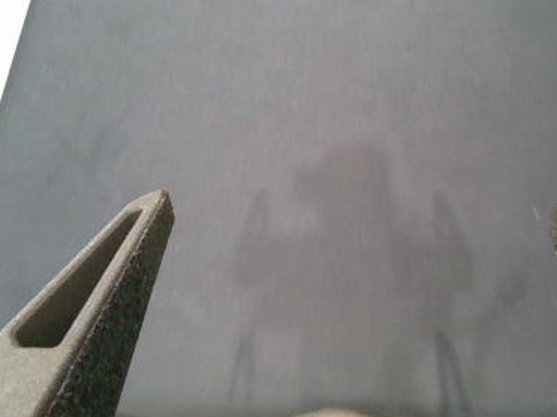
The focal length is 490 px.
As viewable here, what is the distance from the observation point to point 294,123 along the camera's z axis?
314mm

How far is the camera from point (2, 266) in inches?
11.91

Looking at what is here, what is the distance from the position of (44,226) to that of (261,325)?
0.486 feet

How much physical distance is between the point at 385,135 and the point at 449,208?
62 millimetres

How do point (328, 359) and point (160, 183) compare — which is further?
point (160, 183)

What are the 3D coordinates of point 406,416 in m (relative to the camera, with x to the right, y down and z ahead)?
(0.067, 0.109, 0.246)

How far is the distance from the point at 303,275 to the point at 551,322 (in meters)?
0.140

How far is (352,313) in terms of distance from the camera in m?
0.268

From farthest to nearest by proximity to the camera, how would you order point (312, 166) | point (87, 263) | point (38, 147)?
point (38, 147) > point (312, 166) > point (87, 263)

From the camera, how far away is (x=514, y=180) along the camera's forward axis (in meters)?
0.283

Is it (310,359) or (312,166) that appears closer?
(310,359)

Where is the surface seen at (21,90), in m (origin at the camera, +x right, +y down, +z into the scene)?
(-0.173, -0.080, 0.347)

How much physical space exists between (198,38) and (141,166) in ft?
0.335

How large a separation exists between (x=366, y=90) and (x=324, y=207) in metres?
0.086

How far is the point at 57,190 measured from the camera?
0.316 meters

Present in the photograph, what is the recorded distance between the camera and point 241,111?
1.056 ft

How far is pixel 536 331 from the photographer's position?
25.2 centimetres

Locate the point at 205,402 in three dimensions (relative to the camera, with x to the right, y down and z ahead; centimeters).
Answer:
(-3.8, 10.5, 26.2)

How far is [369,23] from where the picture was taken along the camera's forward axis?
13.22 inches

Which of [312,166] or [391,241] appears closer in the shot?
[391,241]

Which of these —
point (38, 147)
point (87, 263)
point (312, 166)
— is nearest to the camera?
point (87, 263)

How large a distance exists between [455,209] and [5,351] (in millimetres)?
253

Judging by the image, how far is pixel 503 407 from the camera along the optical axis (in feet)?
0.791
